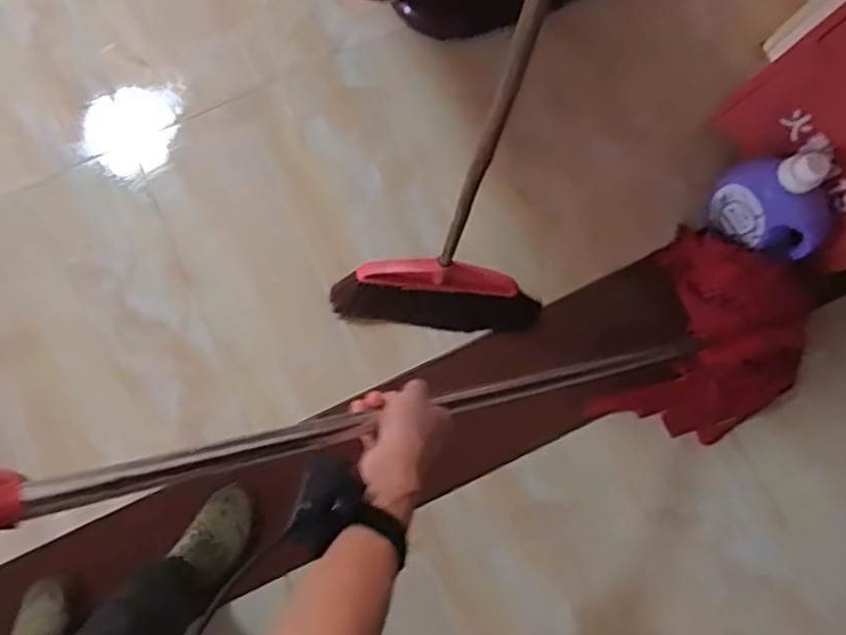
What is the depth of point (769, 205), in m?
1.053
